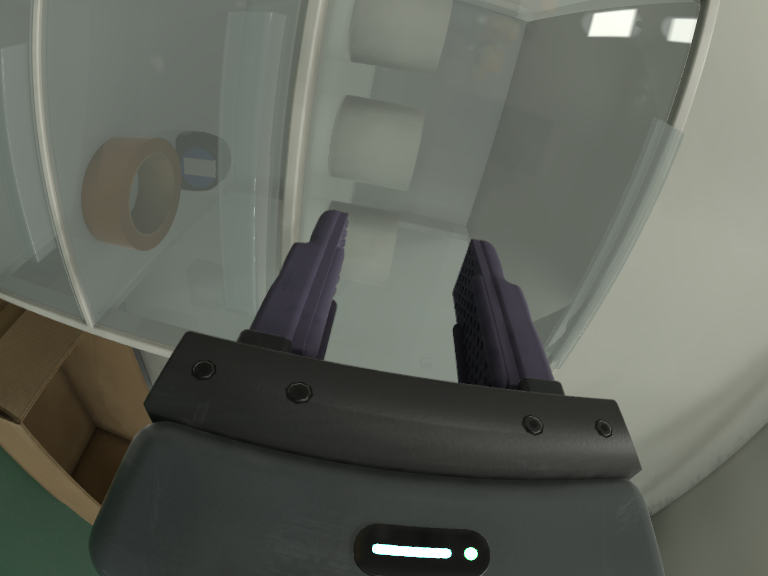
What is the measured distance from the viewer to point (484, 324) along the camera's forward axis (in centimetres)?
10.5

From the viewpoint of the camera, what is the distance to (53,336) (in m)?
0.402

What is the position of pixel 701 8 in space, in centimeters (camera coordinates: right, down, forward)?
(18.8, -16.6, 11.7)

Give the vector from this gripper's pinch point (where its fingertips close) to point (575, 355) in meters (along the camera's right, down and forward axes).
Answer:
(0.456, 0.178, 0.661)

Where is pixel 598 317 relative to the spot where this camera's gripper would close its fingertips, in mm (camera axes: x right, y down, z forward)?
(474, 80, 590)

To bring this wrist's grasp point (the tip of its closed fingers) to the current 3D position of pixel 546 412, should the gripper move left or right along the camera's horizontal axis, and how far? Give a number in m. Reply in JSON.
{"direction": "right", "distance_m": 0.024}

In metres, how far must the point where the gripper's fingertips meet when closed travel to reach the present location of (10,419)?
0.548

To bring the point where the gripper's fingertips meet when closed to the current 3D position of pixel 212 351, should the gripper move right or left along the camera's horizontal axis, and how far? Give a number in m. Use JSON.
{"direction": "left", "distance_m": 0.040}

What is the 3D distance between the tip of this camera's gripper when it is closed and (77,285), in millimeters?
316

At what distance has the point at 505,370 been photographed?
0.089m

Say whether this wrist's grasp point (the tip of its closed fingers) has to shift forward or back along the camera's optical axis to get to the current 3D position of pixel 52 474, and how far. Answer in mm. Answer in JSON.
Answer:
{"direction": "forward", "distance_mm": 227}

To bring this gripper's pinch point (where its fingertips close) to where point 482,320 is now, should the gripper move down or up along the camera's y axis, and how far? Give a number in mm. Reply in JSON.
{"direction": "down", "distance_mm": 23}

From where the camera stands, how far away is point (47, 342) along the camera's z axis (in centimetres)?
39.0

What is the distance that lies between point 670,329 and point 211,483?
1.038 metres

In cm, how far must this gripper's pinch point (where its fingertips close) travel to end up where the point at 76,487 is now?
66.7

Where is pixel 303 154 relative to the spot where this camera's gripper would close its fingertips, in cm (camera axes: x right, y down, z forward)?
(-5.5, -6.4, 5.1)

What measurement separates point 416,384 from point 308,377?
0.065 ft

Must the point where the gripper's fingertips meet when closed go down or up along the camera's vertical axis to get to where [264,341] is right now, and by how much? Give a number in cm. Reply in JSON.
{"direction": "down", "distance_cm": 2.6}

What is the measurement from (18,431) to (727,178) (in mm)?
1288

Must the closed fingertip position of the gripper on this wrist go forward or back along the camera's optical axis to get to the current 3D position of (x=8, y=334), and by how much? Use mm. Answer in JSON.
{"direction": "forward", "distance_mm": 210}
